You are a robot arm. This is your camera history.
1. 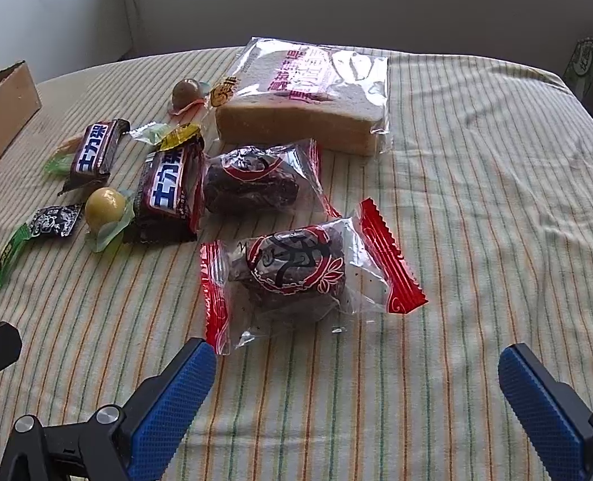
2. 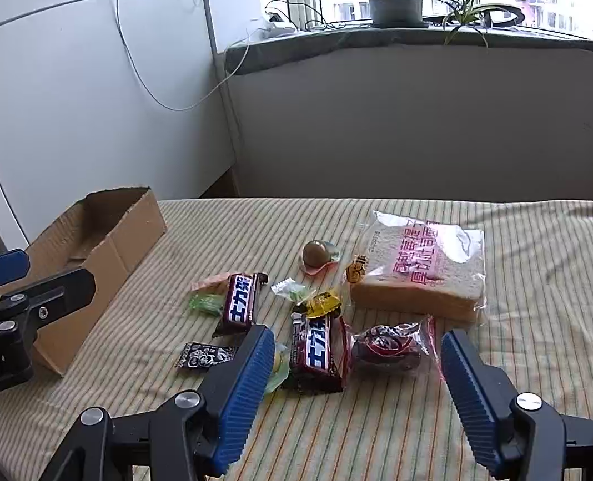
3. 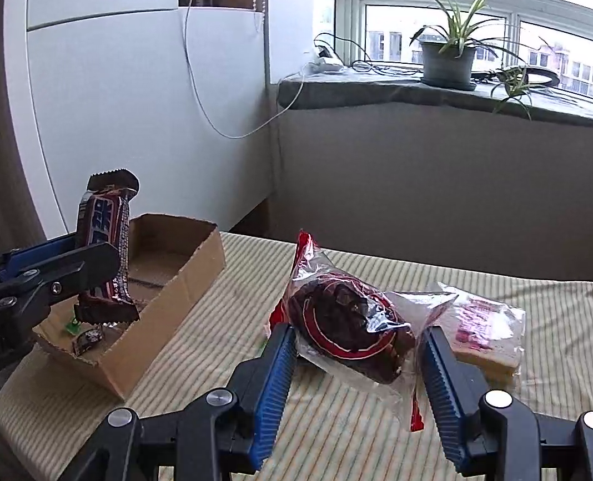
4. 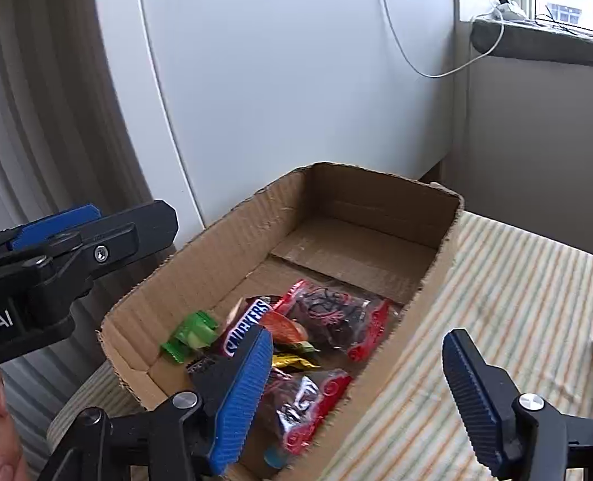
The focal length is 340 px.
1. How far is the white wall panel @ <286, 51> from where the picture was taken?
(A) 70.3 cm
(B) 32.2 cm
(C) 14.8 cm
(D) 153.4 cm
B
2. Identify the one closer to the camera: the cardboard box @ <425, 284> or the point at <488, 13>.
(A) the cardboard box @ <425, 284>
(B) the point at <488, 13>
A
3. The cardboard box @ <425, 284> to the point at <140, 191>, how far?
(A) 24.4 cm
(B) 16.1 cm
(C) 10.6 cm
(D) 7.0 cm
A
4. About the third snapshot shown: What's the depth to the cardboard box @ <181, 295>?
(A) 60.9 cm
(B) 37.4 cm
B
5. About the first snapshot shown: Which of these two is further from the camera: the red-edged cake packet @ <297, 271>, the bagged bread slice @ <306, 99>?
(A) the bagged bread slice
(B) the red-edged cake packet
A
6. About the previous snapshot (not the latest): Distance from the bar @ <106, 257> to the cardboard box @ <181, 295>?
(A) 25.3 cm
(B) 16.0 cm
A
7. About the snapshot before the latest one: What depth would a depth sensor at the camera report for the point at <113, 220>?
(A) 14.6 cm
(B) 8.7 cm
A
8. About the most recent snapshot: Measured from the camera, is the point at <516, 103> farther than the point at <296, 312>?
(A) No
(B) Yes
B
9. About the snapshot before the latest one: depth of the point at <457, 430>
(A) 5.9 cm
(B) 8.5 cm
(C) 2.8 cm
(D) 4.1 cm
A
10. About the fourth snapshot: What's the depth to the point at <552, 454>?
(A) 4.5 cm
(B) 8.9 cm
A
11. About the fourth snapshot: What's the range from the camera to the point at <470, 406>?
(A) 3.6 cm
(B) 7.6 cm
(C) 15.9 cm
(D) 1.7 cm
B
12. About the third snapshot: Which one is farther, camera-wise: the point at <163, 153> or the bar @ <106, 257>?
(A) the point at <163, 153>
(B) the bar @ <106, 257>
A
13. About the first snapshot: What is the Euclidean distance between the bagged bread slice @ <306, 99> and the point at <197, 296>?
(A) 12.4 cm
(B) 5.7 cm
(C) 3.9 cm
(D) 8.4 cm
A
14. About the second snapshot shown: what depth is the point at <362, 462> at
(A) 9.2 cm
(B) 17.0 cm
B
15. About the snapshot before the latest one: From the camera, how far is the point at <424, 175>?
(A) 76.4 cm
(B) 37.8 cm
A
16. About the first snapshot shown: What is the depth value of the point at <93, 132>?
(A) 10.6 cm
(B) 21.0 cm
B
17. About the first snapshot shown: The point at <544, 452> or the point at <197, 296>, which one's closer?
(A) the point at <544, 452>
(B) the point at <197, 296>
A
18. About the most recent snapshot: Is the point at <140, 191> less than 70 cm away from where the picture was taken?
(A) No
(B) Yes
B
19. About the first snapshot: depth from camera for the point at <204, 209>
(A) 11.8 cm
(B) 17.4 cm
B
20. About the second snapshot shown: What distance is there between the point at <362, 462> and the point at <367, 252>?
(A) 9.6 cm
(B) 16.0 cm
B
